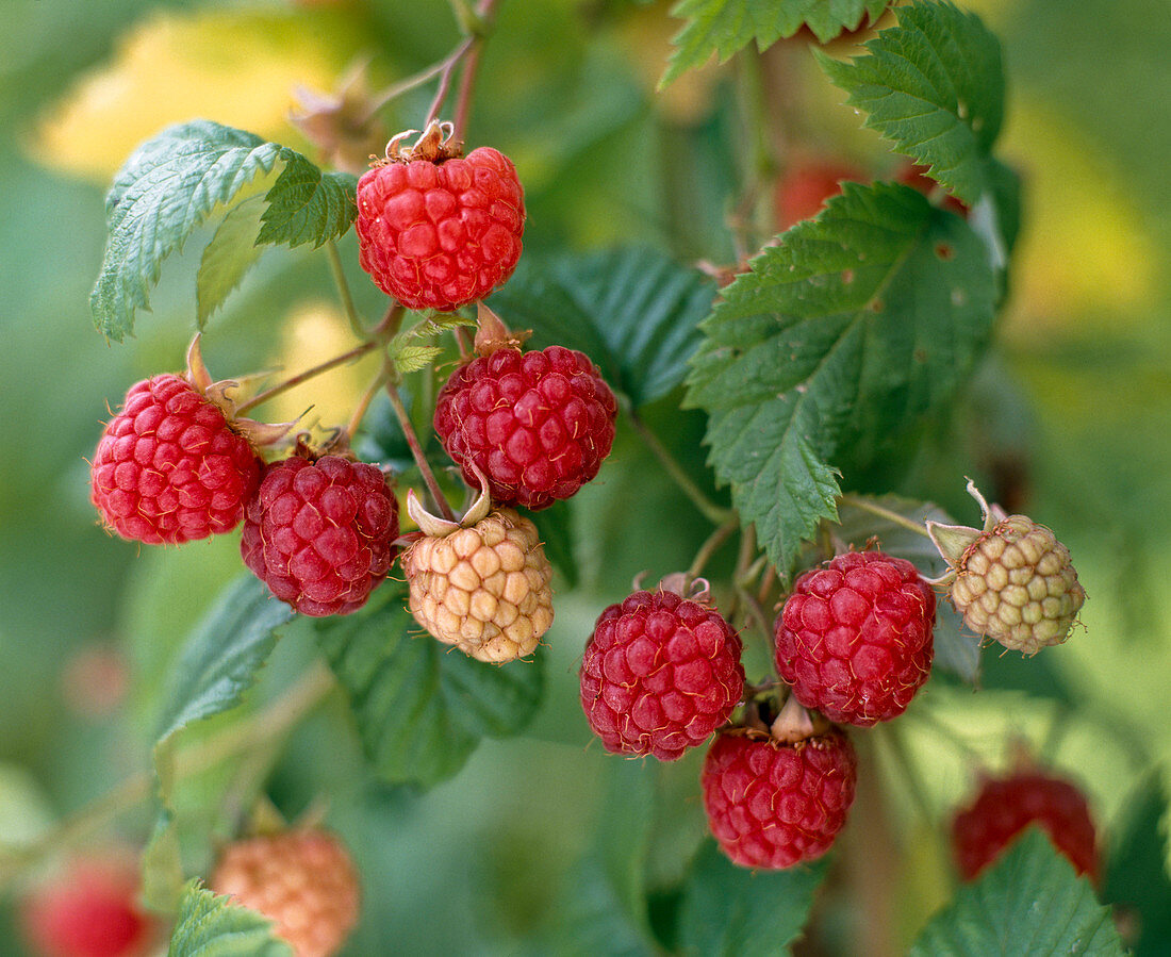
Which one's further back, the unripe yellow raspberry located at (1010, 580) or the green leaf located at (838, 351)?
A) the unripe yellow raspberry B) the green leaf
B
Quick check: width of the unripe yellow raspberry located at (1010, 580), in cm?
1.4 centimeters
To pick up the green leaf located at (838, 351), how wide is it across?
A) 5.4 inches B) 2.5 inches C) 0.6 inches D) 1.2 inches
D
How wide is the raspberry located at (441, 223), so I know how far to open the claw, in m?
0.019 meters
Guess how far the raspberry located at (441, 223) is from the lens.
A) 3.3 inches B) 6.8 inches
B
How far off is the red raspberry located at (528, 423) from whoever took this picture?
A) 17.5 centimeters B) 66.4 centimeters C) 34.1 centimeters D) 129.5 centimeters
A
